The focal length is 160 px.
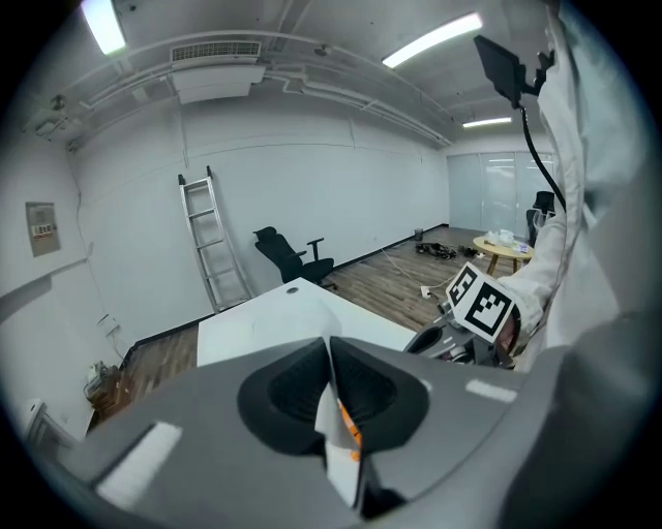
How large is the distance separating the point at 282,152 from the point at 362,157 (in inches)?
52.94

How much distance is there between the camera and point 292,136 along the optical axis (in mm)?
1673

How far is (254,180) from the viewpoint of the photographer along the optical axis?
1624 millimetres

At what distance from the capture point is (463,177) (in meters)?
3.148

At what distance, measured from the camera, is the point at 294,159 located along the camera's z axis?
1780 mm

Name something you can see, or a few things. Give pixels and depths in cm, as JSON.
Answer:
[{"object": "ladder", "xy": [209, 245], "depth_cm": 140.3}]

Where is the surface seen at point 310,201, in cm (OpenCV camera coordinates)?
(-24.5, -84.7, 205.0)

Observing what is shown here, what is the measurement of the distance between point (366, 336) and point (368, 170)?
274.8 centimetres

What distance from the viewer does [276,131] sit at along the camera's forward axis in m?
1.559

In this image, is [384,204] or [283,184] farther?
[384,204]

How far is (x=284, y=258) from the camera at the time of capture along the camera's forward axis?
1496mm

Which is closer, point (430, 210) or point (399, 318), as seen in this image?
point (399, 318)

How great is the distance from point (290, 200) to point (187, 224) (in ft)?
3.987

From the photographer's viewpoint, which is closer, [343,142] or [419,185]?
[343,142]

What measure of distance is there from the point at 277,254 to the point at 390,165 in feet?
8.873

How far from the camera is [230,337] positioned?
488mm

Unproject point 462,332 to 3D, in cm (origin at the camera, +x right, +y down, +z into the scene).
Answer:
(17.5, 9.0, 15.7)

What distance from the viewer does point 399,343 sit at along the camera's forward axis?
0.386m
